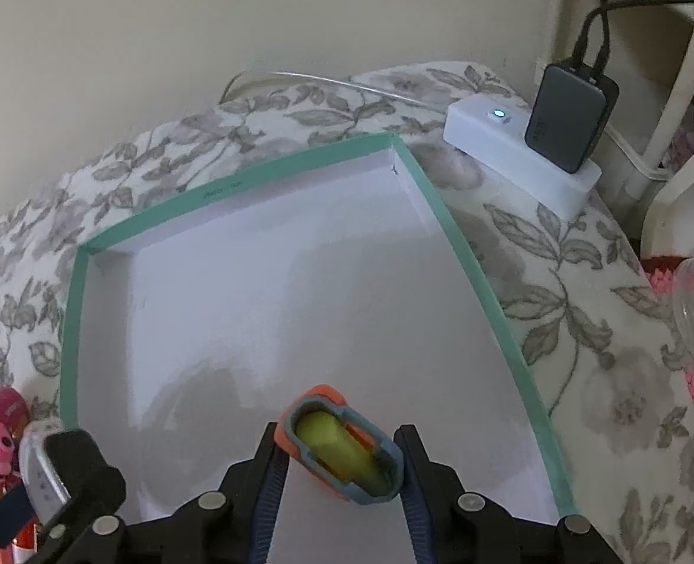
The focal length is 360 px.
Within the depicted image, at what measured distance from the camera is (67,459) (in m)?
0.102

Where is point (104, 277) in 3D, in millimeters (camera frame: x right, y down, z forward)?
(-172, -9, 218)

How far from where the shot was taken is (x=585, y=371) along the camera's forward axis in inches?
6.34

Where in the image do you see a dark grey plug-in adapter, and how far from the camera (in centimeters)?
(568, 115), 16.9 centimeters

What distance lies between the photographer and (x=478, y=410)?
155mm

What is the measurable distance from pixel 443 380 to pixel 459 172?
15.0 cm

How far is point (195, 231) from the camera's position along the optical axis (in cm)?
23.0

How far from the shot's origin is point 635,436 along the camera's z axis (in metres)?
0.137

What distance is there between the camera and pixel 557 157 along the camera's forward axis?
0.196 m

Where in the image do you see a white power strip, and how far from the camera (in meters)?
(499,152), 0.227 meters

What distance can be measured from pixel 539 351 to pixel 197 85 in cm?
39.9

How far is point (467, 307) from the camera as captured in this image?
0.184 meters

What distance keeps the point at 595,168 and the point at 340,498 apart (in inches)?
10.24

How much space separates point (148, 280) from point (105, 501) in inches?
5.85

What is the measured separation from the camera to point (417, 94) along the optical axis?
0.300 m

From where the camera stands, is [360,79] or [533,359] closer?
[533,359]

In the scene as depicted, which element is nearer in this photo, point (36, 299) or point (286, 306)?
point (286, 306)

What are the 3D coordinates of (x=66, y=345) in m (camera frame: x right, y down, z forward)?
(-0.168, 0.031, 0.168)

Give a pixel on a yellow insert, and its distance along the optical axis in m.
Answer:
[342,446], 0.089 m

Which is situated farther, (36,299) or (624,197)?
(624,197)
